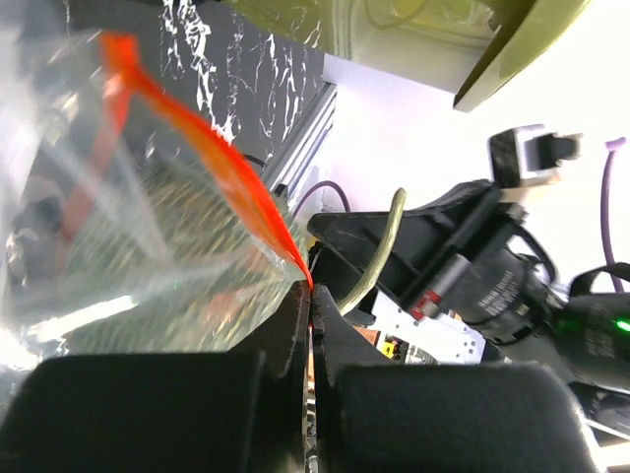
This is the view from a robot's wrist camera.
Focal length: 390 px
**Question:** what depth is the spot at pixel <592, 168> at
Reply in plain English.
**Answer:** The camera sees the spot at pixel <592, 168> at a depth of 20.4 inches.

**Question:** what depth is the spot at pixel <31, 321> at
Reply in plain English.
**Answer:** The camera sees the spot at pixel <31, 321> at a depth of 6.4 inches.

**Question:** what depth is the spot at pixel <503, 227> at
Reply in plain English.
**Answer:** The camera sees the spot at pixel <503, 227> at a depth of 9.2 inches.

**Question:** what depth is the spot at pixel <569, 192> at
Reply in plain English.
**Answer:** The camera sees the spot at pixel <569, 192> at a depth of 21.9 inches.

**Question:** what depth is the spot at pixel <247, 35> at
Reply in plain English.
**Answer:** The camera sees the spot at pixel <247, 35> at a depth of 11.5 inches.

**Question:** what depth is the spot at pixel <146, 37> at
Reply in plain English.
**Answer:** The camera sees the spot at pixel <146, 37> at a depth of 7.7 inches.

